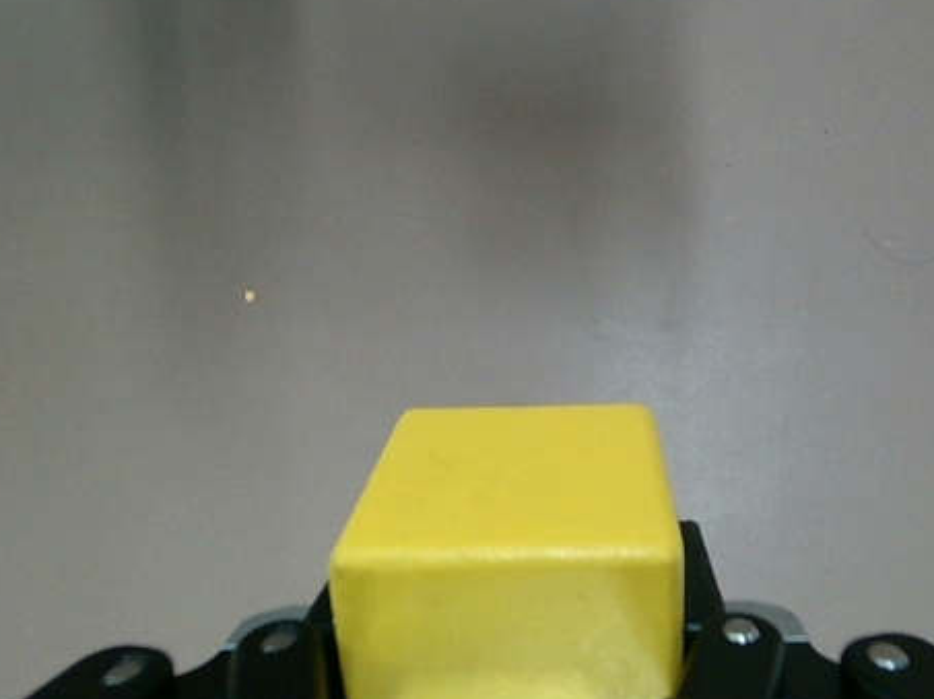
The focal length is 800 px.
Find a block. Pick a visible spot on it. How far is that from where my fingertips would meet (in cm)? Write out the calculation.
Where the fingertips would meet: pixel (529, 559), depth ≈ 16.4 cm
Block: pixel (506, 563), depth ≈ 10.7 cm
Ahead = object depth - fingertip depth = 10.7 - 16.4 = -5.7 cm
Right of the fingertips ≈ 0.1 cm
Down from the fingertips ≈ -2.0 cm
Distance = √(ahead² + right² + down²) = √((-5.7)² + 0.1² + (-2.0)²) = 6.0 cm
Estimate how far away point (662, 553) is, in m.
0.108
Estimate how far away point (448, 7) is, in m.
0.359
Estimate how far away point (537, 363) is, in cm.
37.2
